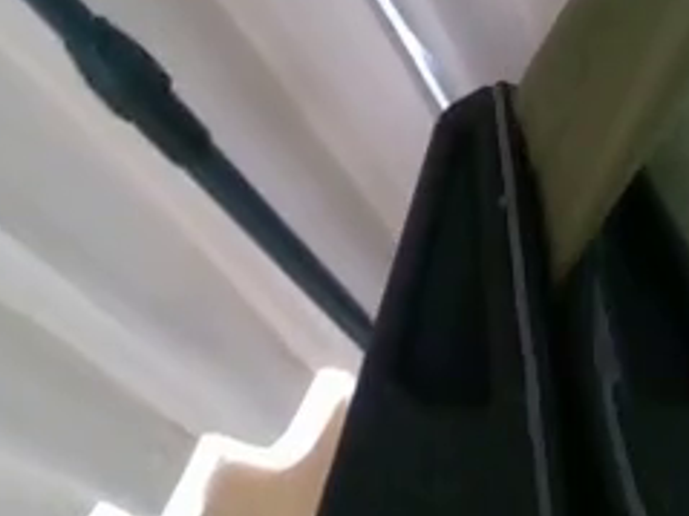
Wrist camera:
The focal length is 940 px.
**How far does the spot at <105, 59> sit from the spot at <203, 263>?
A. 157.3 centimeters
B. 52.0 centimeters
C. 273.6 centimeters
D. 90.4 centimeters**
B

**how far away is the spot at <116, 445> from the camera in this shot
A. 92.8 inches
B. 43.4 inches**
B

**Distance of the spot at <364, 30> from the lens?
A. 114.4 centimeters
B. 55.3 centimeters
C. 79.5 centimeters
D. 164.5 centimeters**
C

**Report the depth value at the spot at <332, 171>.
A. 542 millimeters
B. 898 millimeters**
B

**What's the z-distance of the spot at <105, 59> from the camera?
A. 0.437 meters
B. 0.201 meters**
A

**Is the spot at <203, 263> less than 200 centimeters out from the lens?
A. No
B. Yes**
B

